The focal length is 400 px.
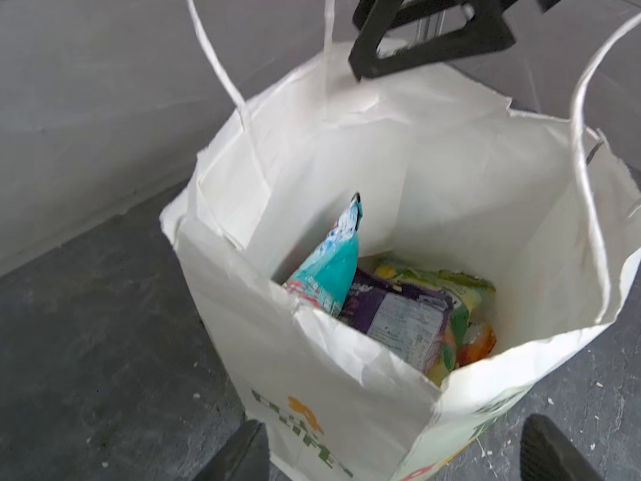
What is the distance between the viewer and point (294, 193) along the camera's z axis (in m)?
0.268

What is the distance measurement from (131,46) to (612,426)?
23.21 inches

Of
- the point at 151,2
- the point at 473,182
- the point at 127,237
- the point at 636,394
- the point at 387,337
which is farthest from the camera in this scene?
the point at 127,237

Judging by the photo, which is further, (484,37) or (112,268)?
(112,268)

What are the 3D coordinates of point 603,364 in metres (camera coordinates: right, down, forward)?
(0.294, 0.121, 0.377)

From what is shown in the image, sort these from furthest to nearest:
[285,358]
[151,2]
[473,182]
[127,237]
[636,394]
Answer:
[127,237] → [151,2] → [636,394] → [473,182] → [285,358]

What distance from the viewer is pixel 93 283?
450 millimetres

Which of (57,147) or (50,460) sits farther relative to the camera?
(57,147)

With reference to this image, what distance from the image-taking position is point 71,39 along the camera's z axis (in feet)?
1.335

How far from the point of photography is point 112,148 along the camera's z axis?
492 mm

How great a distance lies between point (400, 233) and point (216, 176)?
22.8cm

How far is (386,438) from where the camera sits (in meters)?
0.160

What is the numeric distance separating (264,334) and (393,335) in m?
0.180

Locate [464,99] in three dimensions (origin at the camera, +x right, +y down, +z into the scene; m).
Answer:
(0.095, -0.087, 0.248)

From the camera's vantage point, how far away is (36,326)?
425 mm

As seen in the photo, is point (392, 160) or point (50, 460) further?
point (50, 460)

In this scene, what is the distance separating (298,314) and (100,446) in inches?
12.10

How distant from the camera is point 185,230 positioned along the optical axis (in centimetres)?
15.7

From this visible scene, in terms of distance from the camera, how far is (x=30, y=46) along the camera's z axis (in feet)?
1.284

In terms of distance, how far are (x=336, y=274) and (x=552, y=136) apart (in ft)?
0.576

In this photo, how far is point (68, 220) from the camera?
0.504 metres

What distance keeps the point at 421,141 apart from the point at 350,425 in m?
0.195

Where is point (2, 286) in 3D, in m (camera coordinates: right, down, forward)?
(-0.294, 0.039, 0.450)
